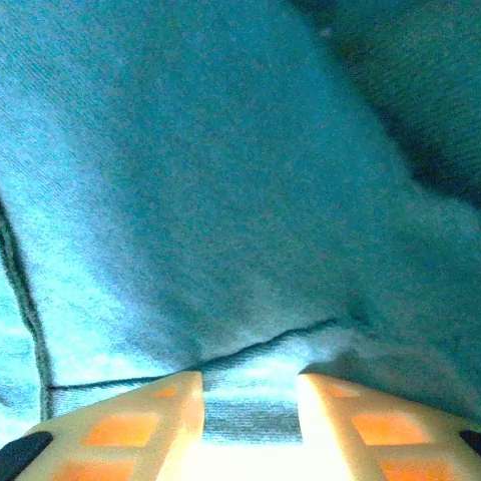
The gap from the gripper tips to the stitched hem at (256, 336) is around 2 cm.
